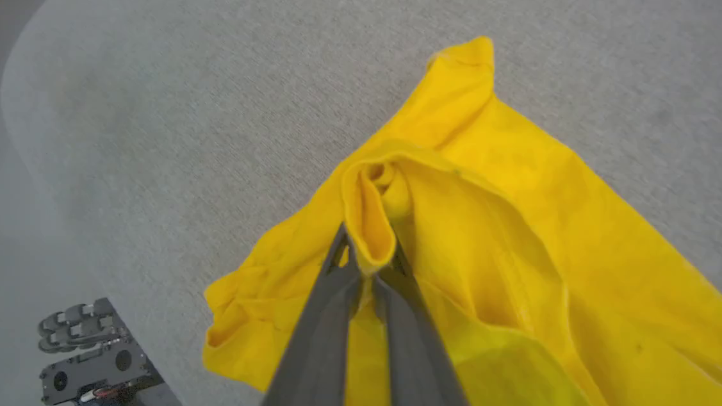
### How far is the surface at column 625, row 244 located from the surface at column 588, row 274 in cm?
1.9 cm.

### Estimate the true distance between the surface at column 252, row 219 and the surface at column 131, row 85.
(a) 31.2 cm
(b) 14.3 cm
b

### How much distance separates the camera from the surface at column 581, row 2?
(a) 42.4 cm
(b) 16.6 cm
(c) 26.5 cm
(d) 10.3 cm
b

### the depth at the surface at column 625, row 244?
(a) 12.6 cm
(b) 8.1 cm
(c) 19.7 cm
a

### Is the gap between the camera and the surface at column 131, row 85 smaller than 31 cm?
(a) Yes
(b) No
a

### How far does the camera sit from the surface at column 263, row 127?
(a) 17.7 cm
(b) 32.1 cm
a

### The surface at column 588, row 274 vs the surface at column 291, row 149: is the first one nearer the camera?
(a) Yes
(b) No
a

